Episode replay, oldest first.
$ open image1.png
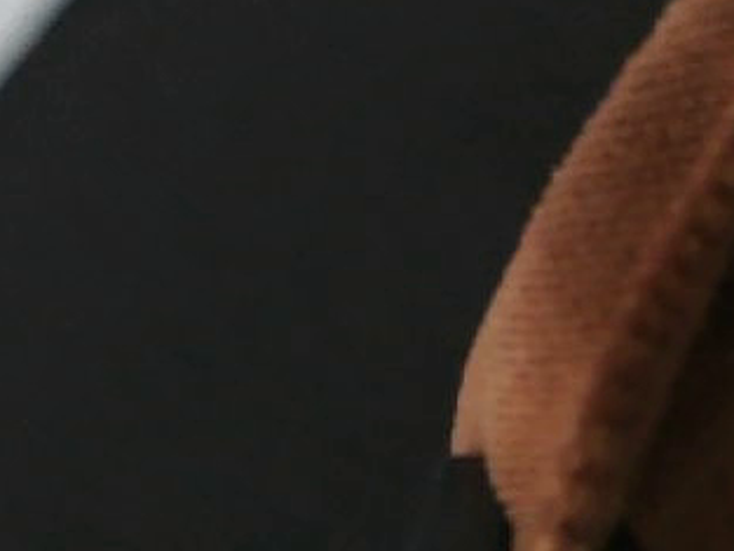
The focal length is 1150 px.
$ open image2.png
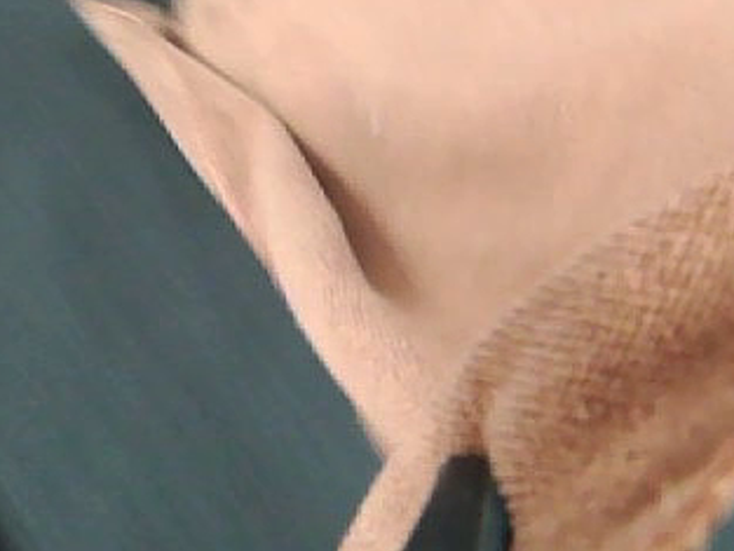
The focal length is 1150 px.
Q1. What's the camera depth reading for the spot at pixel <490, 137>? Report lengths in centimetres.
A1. That's 45.3cm.

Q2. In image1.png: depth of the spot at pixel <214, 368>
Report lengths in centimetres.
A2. 57.9cm.

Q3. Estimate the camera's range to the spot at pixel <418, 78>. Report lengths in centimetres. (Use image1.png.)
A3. I'd say 56.6cm.

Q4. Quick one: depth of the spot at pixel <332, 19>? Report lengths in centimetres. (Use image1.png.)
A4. About 62.1cm.

